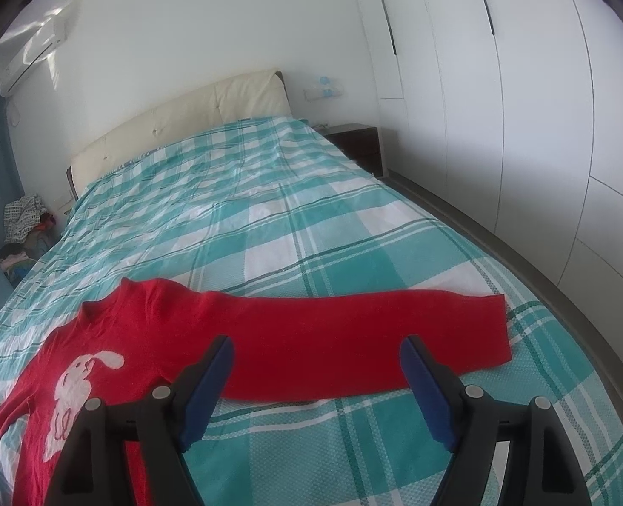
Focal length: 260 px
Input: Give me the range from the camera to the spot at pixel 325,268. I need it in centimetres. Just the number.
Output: 29.9
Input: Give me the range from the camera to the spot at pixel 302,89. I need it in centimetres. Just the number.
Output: 149.5
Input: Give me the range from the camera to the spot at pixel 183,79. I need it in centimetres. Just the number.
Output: 126.7
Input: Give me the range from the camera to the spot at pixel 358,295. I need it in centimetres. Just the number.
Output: 25.2
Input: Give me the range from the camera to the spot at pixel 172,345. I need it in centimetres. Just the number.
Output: 24.6
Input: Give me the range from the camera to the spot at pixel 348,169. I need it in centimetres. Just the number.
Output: 65.7
